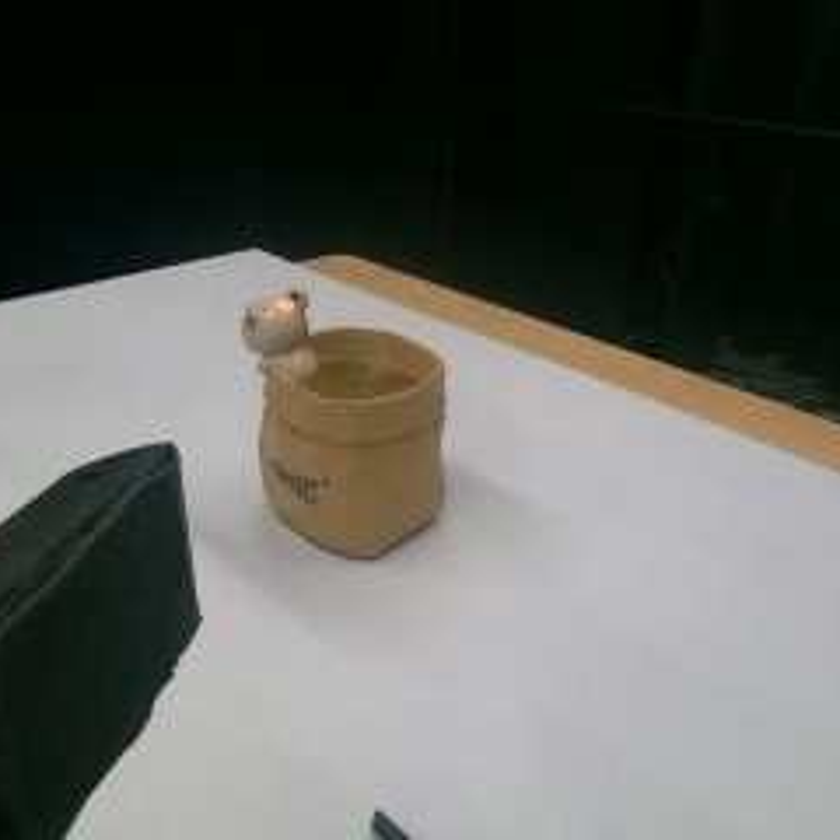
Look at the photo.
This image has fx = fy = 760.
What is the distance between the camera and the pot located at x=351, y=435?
approx. 11.6 inches
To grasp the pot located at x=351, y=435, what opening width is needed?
approx. 3.0 inches
